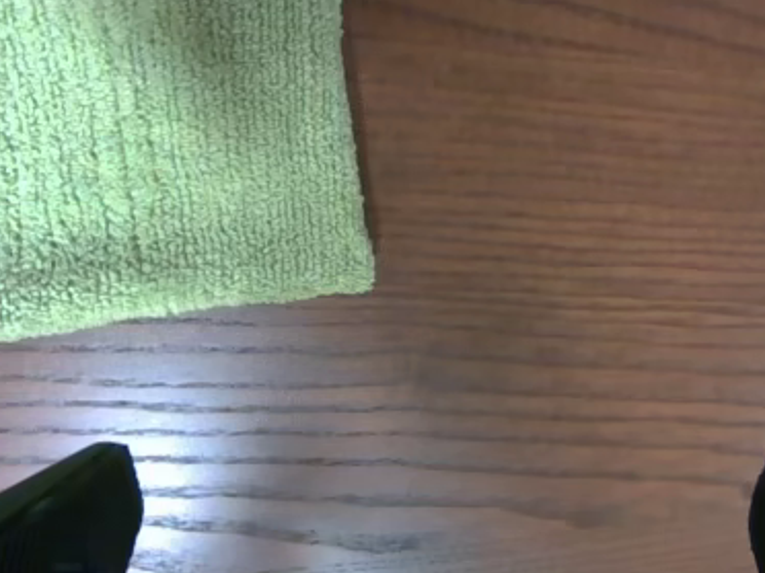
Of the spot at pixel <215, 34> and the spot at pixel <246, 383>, the spot at pixel <246, 383> is lower.
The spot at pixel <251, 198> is 29 millimetres above the work surface.
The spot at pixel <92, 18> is 38 millimetres above the work surface.
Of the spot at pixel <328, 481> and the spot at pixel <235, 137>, the spot at pixel <235, 137> is higher.
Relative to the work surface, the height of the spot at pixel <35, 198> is 31 millimetres.
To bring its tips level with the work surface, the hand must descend 143 millimetres.
